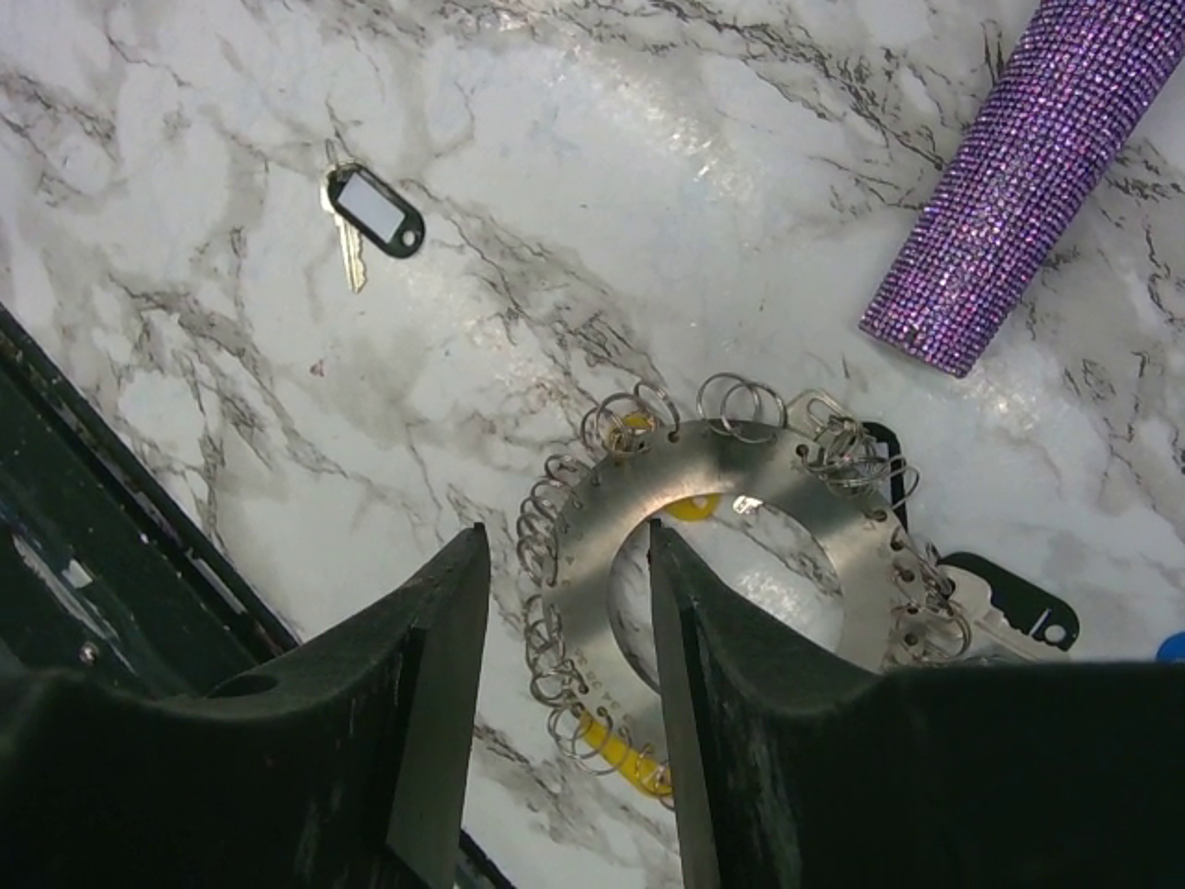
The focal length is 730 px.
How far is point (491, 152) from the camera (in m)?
0.279
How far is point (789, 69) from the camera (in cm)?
24.3
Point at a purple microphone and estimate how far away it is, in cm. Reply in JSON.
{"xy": [1093, 63], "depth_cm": 18.8}
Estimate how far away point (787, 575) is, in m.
0.265
